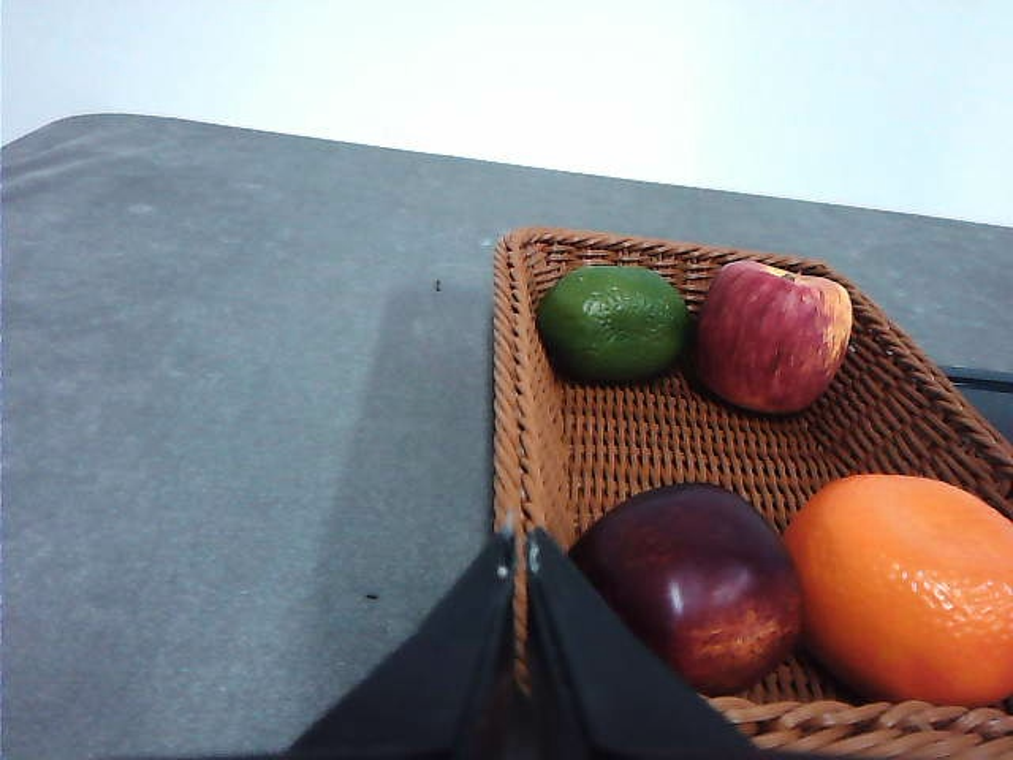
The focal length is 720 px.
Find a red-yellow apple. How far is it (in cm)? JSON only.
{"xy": [776, 325], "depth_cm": 32.9}
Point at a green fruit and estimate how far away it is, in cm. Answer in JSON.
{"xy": [613, 323], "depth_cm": 34.1}
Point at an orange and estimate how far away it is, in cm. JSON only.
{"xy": [902, 558], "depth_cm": 21.0}
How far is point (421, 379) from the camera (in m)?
0.373
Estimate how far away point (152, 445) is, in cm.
30.3
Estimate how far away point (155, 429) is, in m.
0.311
